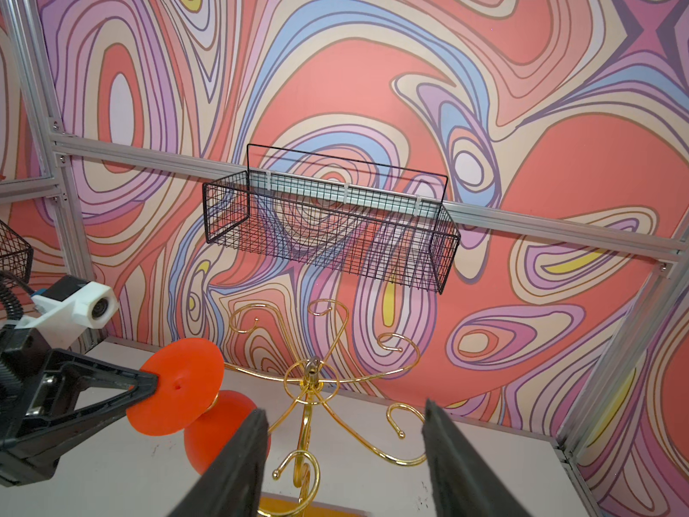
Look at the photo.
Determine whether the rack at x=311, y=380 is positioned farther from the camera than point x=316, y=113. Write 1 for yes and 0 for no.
0

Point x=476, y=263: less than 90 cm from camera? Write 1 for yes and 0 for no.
1

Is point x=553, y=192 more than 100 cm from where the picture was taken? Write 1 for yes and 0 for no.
0

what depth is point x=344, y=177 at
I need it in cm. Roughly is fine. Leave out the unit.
58

